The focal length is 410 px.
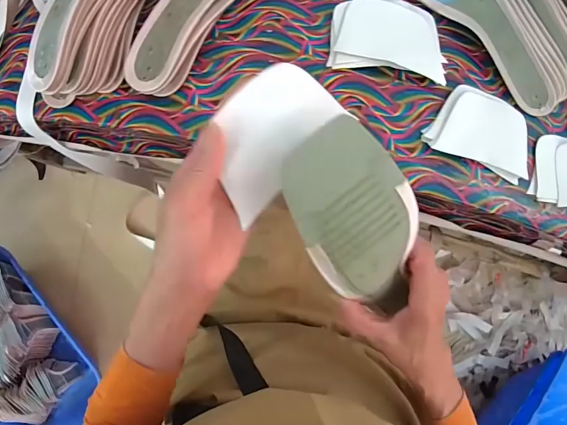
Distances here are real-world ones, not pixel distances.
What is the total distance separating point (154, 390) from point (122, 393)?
0.100ft

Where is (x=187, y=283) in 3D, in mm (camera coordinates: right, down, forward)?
(-69, 51, 286)

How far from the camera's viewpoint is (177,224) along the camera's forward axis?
27.1 centimetres

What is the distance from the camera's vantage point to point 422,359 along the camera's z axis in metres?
0.314

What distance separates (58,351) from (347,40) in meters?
1.114

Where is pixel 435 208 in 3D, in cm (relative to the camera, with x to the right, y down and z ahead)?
(18.0, -0.8, 45.8)

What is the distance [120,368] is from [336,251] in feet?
0.699

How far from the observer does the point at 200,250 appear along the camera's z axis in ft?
0.936

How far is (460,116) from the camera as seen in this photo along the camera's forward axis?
1.282 feet

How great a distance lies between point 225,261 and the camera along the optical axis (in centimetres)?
29.8

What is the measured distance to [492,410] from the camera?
883 mm

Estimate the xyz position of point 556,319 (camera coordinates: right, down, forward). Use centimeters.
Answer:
(91.0, 31.0, 107.8)

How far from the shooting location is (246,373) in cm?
37.8

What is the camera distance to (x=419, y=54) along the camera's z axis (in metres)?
0.396

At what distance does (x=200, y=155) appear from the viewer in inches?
10.61
